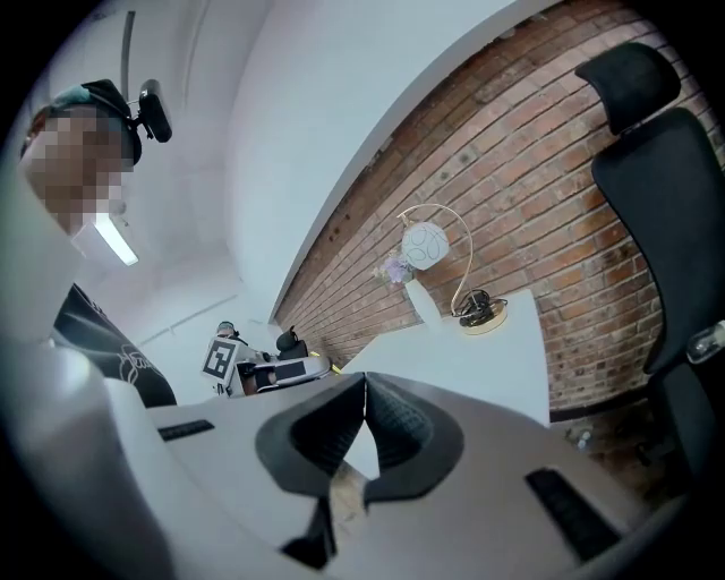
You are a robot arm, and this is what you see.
- Between the point at column 230, row 206 and the point at column 227, row 292, which is at greater depth? Answer in a sentence.
- Looking at the point at column 230, row 206 and the point at column 227, row 292, the one further back is the point at column 227, row 292.
- Distance from camera: which is greater, the point at column 230, row 187 or the point at column 316, row 164? Answer in a sentence.
- Of the pair the point at column 230, row 187 and the point at column 316, row 164, the one farther out is the point at column 230, row 187.
- Tell me the distance from the camera to the point at column 436, row 159. In metres, please. Answer in a sentence.
- From the viewpoint of this photo, the point at column 436, row 159 is 0.47 meters away.
- Who is nearer to the camera, the point at column 221, row 171 or the point at column 489, row 305? Answer in a sentence.
- Measured from the camera, the closer of the point at column 221, row 171 and the point at column 489, row 305 is the point at column 489, row 305.
